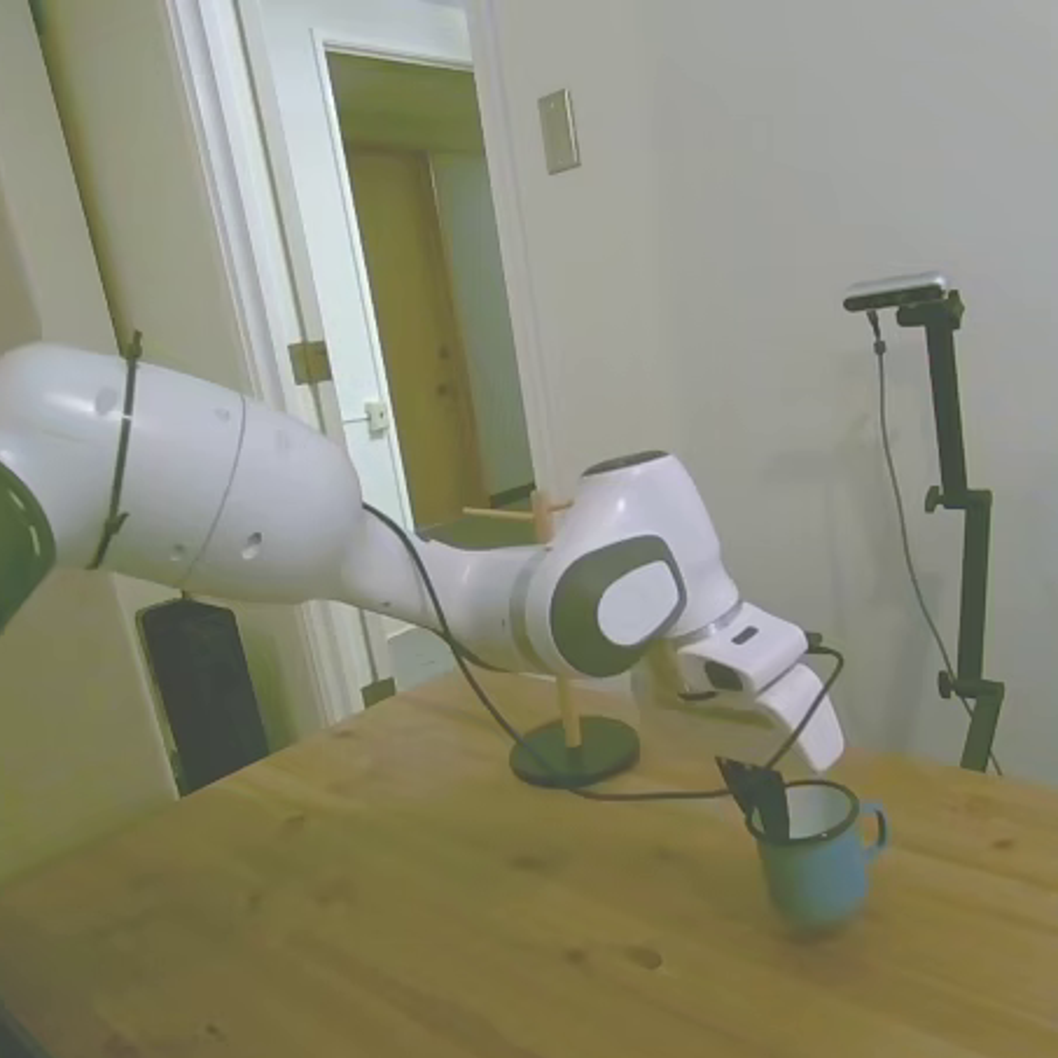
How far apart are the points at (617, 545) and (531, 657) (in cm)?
9.7
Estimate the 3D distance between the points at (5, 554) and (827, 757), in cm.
51.0
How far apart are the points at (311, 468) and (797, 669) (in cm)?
36.5
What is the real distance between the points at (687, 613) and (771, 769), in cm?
16.3
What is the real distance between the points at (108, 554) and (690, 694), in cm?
41.5
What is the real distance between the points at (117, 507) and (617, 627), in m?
0.299
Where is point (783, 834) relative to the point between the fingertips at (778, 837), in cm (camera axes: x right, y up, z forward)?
0.2, 0.5, -1.0
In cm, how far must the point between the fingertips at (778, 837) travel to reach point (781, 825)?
2.0
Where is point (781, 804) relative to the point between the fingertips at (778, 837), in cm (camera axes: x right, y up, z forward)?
-0.2, 3.2, -1.9
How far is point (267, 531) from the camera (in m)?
0.462
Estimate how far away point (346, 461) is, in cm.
50.6
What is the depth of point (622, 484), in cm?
63.7
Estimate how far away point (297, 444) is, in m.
0.477
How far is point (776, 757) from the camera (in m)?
0.677
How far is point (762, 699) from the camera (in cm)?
64.3
